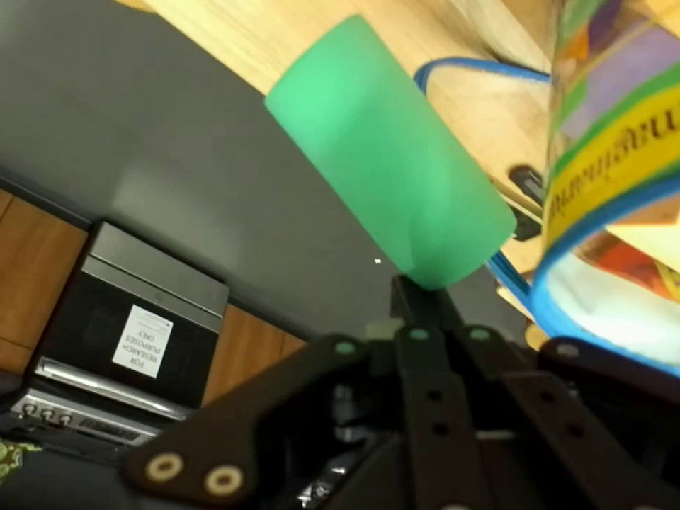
What's the distance to the spot at pixel x=307, y=229 from the camera position? Give it in m. Tell me briefly.
=> Approximately 2.40 metres.
Has the spot at pixel x=13, y=142 got more than 4.3 metres of space between it and the camera?
=> No.
From the spot at pixel x=402, y=52, how far is the spot at pixel x=207, y=306? Give it in m. Tell me briefly.
=> Estimated: 2.51 metres.
As seen in the photo, which lies farther from the camera: the spot at pixel x=402, y=52 or the spot at pixel x=148, y=443? Tell me briefly.
=> That would be the spot at pixel x=402, y=52.
Please verify whether the lens is less than 1.4 metres from the spot at pixel x=207, y=306.
=> No.
How far is the spot at pixel x=307, y=229 from the spot at pixel x=13, y=142? Give it in m. Tell me briefly.
=> About 1.26 metres.
